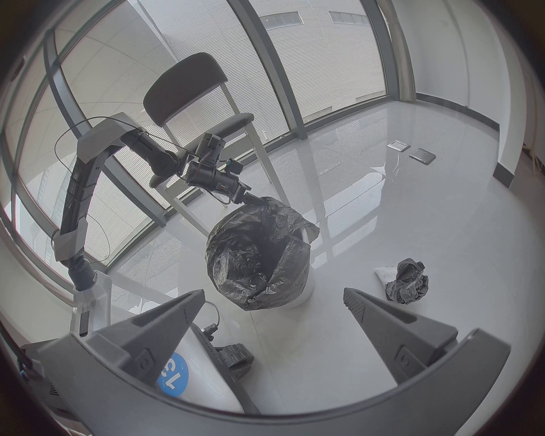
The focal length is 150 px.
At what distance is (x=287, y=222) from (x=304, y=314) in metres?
0.29

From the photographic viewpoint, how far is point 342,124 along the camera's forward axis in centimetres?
109.8

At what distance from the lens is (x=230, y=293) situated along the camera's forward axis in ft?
0.83

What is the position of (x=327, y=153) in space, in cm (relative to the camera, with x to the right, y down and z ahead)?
(36.4, -42.1, 87.7)

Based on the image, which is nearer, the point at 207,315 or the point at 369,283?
the point at 369,283

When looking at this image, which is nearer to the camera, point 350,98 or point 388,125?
point 388,125

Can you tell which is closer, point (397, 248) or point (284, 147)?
point (397, 248)

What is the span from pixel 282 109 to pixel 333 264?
4.168 feet

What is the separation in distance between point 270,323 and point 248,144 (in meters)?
0.55

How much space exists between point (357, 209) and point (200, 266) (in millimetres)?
782

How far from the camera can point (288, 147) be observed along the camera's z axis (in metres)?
1.16

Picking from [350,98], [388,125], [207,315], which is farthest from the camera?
[350,98]

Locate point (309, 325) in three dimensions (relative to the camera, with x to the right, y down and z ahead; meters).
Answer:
(0.110, 0.309, 0.363)

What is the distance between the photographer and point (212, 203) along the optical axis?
104.6 cm

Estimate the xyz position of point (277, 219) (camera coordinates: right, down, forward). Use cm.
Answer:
(1.4, 0.2, 34.3)

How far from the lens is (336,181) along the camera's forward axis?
2.263 ft

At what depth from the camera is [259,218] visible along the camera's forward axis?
0.37m

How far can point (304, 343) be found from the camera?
1.093 feet

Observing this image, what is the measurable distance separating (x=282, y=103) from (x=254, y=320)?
1.44 metres

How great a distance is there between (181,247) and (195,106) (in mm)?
1054

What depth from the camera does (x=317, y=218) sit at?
1.954 ft

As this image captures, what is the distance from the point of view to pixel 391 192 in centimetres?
51.6

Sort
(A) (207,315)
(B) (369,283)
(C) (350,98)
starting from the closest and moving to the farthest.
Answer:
(B) (369,283) → (A) (207,315) → (C) (350,98)
